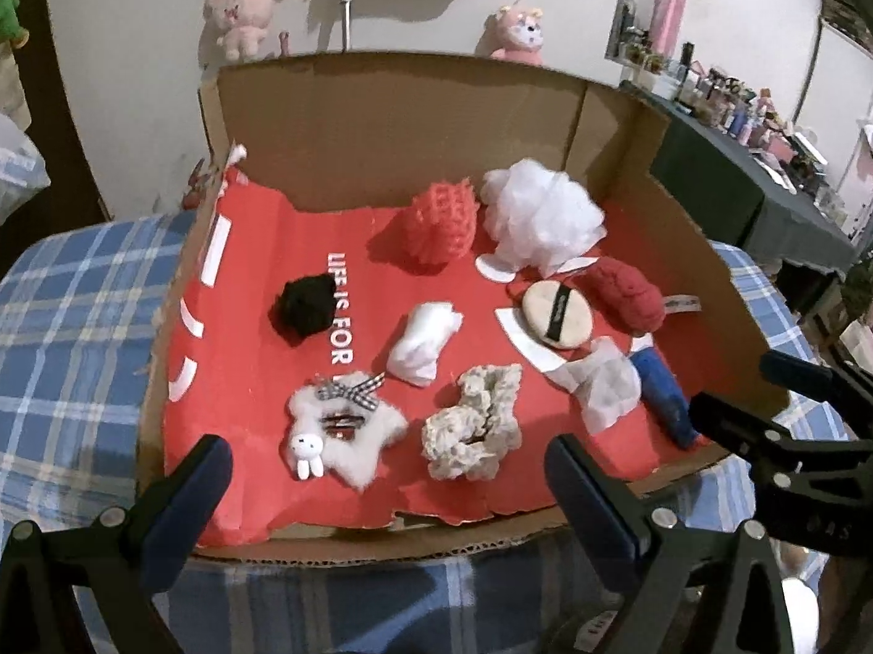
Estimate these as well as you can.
Would a 3.3 cm gap between the fingers be wide enough for the red knit ball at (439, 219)? Write 1 for yes and 0 for no.

0

Hey, how would you shift the cut-down cardboard box at (349, 131) so it ends up where the red knit ball at (439, 219) is? Use the camera's left/right, up/down and forward/back. I need it in centimeters.

right 6.0 cm; down 7.9 cm; back 2.5 cm

